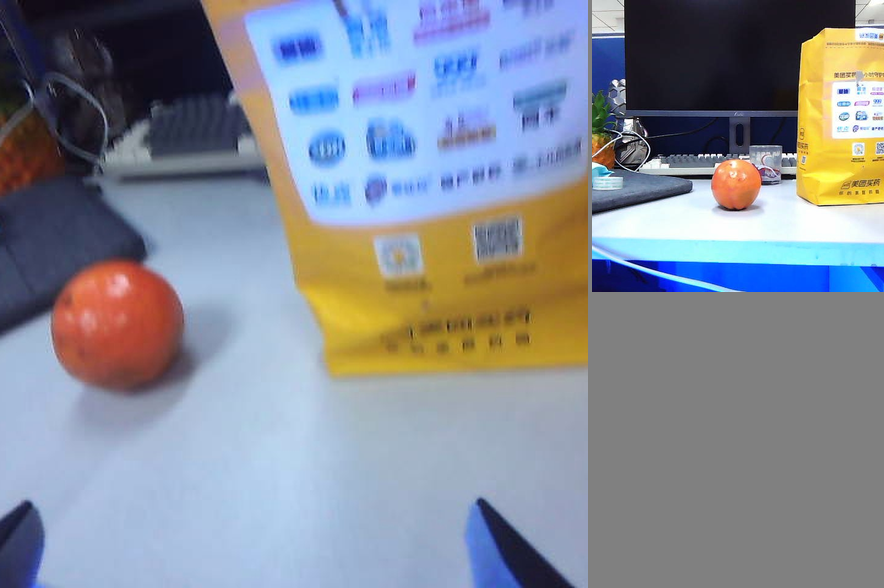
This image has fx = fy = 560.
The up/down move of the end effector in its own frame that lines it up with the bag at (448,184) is 0.004 m up.
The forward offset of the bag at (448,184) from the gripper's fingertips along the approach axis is 0.145 m.
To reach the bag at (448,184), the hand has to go right.
